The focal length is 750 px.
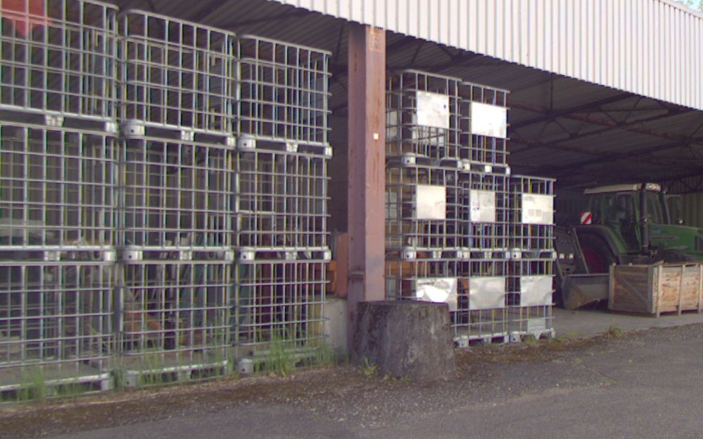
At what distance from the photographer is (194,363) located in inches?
295

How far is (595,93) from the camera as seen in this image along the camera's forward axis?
779 inches

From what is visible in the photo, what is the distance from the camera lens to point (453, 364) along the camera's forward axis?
26.6 feet

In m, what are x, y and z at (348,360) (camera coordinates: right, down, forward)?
(-0.03, 1.54, 8.49)

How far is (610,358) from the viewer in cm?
942

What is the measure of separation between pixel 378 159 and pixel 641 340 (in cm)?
507

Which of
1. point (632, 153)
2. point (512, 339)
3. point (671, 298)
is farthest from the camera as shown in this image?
point (632, 153)

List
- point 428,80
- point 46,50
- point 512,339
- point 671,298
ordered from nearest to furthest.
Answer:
point 46,50 < point 428,80 < point 512,339 < point 671,298

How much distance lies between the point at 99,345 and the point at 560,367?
16.5 feet

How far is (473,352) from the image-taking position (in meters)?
9.52

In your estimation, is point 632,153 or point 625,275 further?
point 632,153

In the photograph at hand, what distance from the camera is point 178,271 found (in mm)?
8977

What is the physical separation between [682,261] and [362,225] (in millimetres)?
8830

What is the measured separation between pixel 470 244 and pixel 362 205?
2086 millimetres

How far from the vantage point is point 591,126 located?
77.5 feet

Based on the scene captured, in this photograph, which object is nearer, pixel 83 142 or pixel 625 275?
pixel 83 142

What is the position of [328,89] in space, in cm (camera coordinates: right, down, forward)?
(-26, -144, 872)

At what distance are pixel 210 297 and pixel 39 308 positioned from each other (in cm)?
198

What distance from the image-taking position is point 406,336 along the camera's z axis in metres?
7.95

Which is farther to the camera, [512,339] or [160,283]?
[512,339]

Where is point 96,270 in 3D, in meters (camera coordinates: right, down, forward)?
(-2.72, 0.52, 8.07)

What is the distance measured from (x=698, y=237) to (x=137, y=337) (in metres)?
14.6

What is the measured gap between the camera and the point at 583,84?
61.7ft
